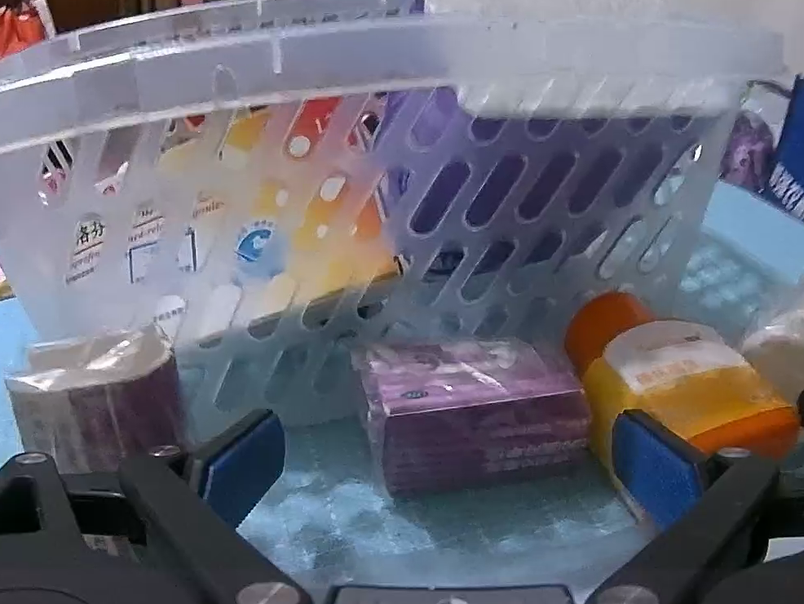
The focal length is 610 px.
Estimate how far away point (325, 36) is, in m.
0.127
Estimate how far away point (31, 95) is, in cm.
11.2
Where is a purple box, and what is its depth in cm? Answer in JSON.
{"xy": [474, 410], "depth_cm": 16.4}
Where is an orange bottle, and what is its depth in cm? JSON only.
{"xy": [675, 378], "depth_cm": 15.9}
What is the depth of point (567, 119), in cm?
16.7
